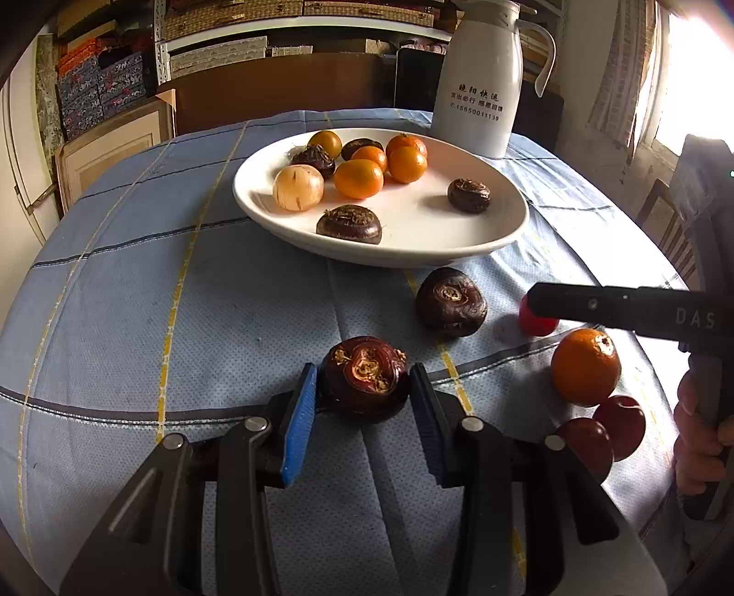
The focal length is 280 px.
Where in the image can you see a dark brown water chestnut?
(365, 377)

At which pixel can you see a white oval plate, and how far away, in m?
(459, 239), 0.206 m

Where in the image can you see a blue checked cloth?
(138, 298)

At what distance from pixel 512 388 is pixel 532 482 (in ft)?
0.277

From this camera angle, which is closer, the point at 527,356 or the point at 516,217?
the point at 527,356

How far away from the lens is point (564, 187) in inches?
13.81

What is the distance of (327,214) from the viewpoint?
168mm

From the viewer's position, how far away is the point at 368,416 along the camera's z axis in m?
0.111

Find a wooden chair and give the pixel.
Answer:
[675,234]

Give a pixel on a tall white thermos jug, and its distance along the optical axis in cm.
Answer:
(480, 78), 29.1 cm

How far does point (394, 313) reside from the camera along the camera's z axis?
165 mm

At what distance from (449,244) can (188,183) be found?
299 millimetres

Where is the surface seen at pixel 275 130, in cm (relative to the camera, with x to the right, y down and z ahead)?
(-14.7, -28.8, 39.7)

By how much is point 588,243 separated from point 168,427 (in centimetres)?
40.9

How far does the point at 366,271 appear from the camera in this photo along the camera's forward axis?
0.608 ft

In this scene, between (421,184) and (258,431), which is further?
(421,184)

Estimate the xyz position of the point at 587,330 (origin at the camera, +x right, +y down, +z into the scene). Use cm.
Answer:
(12.8, 1.6, 12.3)

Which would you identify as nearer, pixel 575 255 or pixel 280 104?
pixel 575 255

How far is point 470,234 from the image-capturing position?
0.690 feet

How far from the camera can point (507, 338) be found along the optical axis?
0.157 metres

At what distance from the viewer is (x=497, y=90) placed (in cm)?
29.5

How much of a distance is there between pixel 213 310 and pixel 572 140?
1.743 metres
